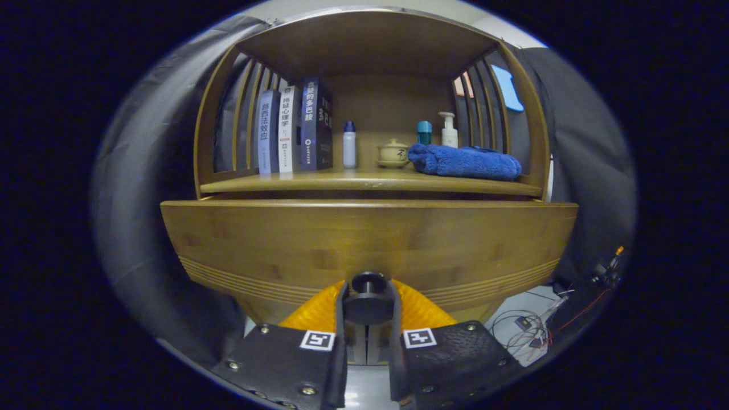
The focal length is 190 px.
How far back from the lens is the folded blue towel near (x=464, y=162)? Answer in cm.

23.7

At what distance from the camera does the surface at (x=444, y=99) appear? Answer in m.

0.454

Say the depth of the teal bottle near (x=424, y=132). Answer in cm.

40.8

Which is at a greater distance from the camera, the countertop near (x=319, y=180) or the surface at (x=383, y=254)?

countertop near (x=319, y=180)

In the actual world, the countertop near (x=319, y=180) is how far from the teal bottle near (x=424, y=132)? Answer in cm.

34.1

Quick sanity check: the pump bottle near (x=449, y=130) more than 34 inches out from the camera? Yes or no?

no

